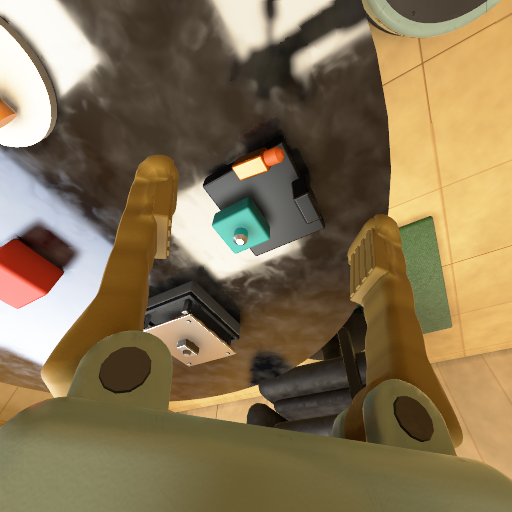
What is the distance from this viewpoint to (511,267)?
4.682ft

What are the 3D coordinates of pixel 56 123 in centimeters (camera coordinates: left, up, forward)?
(20.7, 13.7, 28.0)

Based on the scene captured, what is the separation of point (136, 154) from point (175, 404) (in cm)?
321.5

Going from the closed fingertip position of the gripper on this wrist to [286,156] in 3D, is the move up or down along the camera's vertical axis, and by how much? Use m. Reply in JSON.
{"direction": "up", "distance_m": 0.078}

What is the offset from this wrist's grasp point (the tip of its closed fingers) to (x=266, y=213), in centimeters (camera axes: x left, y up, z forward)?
(-0.5, 2.8, 18.4)

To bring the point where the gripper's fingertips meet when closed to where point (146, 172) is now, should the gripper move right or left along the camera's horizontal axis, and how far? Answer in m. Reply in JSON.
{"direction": "left", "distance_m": 0.052}

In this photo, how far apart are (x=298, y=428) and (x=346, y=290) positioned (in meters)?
0.927

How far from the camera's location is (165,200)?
100 mm

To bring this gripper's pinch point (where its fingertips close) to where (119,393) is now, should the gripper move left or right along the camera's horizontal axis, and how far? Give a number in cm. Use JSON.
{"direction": "left", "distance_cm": 3.3}

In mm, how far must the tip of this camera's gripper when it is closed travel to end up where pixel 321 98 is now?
185

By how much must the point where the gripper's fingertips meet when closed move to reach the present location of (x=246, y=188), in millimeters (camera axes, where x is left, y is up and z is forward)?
(18, 53, 163)

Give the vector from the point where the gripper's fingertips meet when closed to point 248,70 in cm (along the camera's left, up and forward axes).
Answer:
(1.4, 14.6, 11.0)

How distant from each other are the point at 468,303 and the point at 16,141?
208.5 cm

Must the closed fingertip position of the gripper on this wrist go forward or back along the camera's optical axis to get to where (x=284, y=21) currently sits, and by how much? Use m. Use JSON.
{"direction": "forward", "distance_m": 0.086}

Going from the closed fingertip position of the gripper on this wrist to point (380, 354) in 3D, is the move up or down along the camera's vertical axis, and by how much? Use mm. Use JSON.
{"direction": "down", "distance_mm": 53}

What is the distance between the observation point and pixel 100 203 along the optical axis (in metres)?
0.343

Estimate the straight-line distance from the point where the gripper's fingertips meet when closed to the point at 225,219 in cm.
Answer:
16.7

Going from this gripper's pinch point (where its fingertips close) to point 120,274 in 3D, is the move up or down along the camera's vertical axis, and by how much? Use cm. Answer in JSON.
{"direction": "down", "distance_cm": 2.7}

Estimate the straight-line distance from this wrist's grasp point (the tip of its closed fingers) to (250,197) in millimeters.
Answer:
174

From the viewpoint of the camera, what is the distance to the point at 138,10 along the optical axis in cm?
21.9
